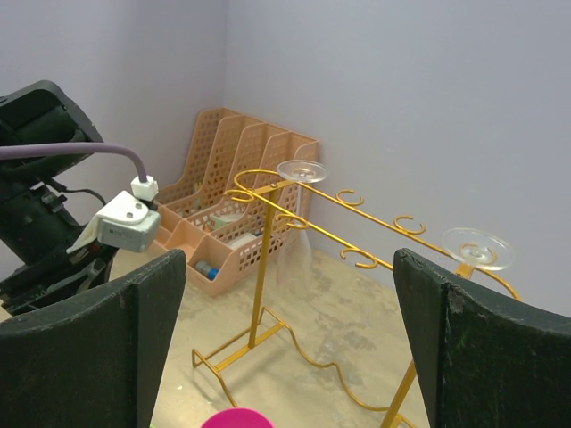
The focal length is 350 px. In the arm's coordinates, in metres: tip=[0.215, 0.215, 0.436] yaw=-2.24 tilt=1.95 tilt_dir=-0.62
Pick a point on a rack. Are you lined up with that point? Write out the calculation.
Rack: pixel (264, 195)
Where the gripper would land if it went straight down: below the image
Gap right in the image ~ -0.023 m
Gap up in the image ~ 0.261 m
Image right, in the arm's axes = (cos(yaw), sin(yaw)) = (cos(-2.24), sin(-2.24)) = (-0.620, -0.784)
Image up, in the arm's axes = (-sin(yaw), cos(yaw)) = (0.784, -0.620)
Move = gap right * image right + gap up * image up = -0.023 * (-0.620, -0.784) + 0.261 * (0.784, -0.620) = (0.219, -0.144) m
Target = tip + move = (0.215, 0.215) + (0.219, -0.144) = (0.434, 0.071) m
Length of the move = sqrt(0.219**2 + (-0.144)**2) = 0.262 m
Lined up (within 0.02 m)? 0.262 >= 0.02, so no
